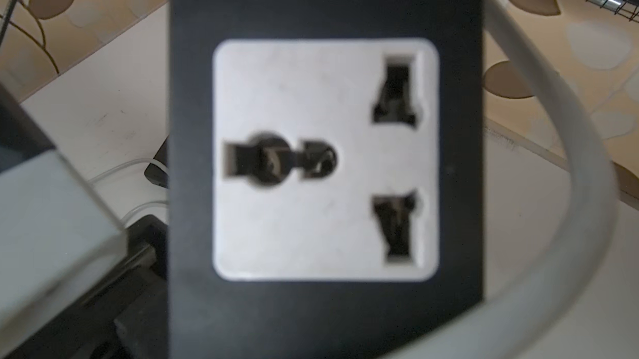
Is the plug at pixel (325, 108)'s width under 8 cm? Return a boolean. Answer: true
